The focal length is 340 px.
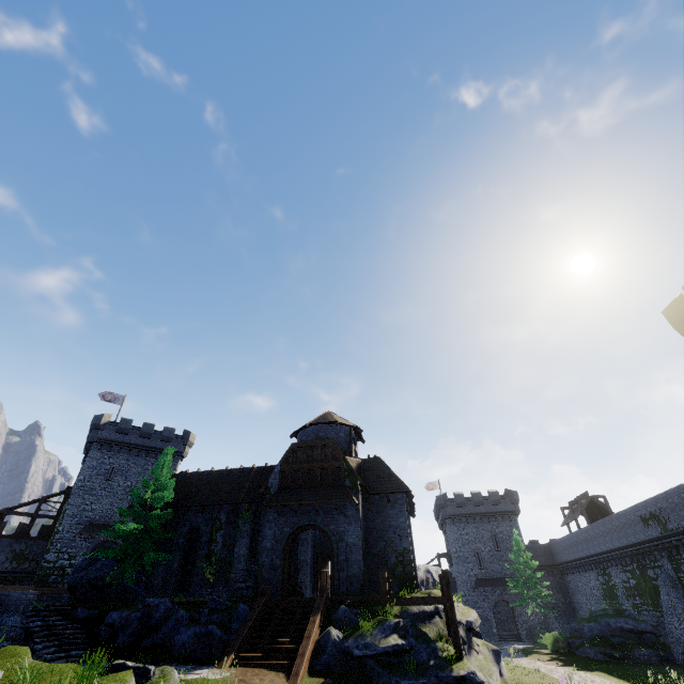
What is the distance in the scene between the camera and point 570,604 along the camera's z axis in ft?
147

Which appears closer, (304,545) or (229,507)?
(229,507)

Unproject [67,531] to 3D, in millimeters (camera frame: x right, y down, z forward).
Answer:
(-27954, 19345, 34875)

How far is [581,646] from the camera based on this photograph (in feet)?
96.3

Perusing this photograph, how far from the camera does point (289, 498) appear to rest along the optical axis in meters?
21.8

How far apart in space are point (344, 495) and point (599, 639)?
2611 centimetres

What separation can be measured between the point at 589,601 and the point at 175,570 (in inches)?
1812

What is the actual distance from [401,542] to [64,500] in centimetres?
3903

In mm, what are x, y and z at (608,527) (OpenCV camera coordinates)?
(26071, 18129, 33438)

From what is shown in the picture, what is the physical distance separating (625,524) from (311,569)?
28286 millimetres

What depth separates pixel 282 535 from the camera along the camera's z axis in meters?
21.1

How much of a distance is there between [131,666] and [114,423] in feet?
126

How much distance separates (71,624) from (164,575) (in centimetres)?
741

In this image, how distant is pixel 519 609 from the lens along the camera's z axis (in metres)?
43.5

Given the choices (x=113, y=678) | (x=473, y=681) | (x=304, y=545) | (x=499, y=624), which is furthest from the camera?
(x=499, y=624)

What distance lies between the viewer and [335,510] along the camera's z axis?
70.4ft

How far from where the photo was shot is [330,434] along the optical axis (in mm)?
28062

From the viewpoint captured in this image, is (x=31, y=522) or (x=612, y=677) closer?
(x=612, y=677)

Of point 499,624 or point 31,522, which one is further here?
point 499,624

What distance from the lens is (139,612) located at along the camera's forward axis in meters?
16.5

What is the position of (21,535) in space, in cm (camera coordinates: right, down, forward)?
(-3261, 1976, 3484)

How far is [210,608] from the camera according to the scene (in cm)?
1636

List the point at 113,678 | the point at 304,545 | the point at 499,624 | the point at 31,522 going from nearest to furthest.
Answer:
the point at 113,678 → the point at 304,545 → the point at 31,522 → the point at 499,624
